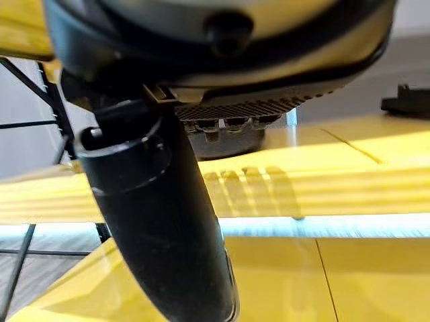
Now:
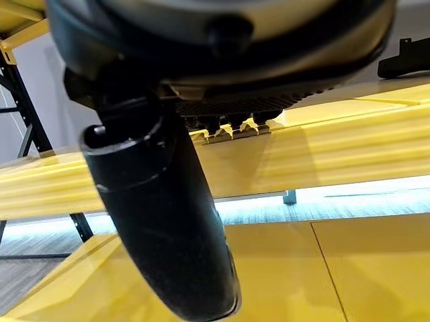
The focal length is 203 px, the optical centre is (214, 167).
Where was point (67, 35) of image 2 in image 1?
on the gripper
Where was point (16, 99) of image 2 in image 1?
[55, 113]
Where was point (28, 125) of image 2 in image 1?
[64, 136]
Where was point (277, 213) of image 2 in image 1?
[285, 228]
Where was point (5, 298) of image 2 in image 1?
[24, 291]
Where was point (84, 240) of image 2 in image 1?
[102, 241]
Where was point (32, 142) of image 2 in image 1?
[65, 151]
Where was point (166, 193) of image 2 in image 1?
on the gripper
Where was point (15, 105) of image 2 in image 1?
[53, 118]
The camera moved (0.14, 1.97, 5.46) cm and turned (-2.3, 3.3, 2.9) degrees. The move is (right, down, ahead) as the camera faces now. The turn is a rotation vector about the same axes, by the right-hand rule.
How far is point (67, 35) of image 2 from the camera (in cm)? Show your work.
In image 1: it moves with the camera, so can't triangulate
Estimated depth ~ 4.6 cm
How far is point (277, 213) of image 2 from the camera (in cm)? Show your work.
In image 1: (285, 228)
Lens distortion: small
Without the rotation = (285, 228) rotated by (2.3, -3.3, -2.9) degrees = (274, 215)
Shift in x = 274 - 277 = -3 px, too small to triangulate
Estimated depth ~ 103.3 cm
